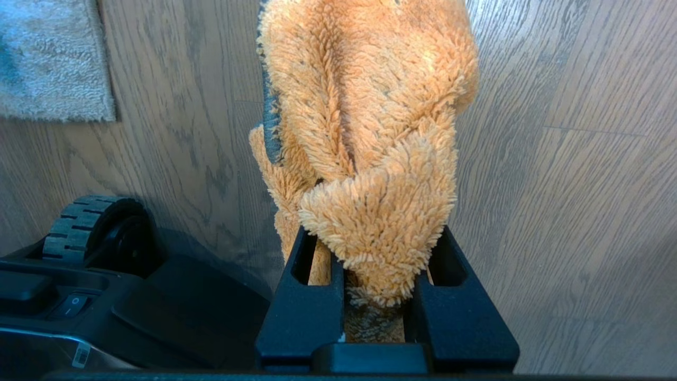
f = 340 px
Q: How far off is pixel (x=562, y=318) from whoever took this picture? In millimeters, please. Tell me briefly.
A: Pixel (x=562, y=318) lies at roughly 480 mm from the camera.
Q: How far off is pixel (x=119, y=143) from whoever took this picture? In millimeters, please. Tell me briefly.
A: Pixel (x=119, y=143) lies at roughly 426 mm from the camera.
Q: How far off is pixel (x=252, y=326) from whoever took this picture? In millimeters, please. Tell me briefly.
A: Pixel (x=252, y=326) lies at roughly 456 mm from the camera.
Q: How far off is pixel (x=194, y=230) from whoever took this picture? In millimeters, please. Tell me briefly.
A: Pixel (x=194, y=230) lies at roughly 476 mm from the camera.
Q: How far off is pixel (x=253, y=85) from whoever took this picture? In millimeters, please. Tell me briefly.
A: Pixel (x=253, y=85) lies at roughly 385 mm from the camera.
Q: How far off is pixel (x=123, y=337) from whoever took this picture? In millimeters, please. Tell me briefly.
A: Pixel (x=123, y=337) lies at roughly 295 mm from the camera.
